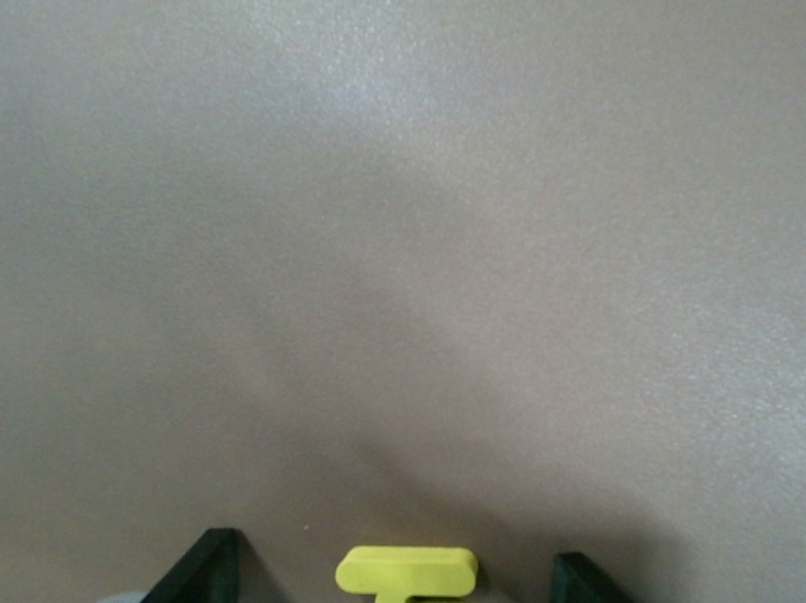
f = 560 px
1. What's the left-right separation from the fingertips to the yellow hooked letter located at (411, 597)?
0.004 meters right
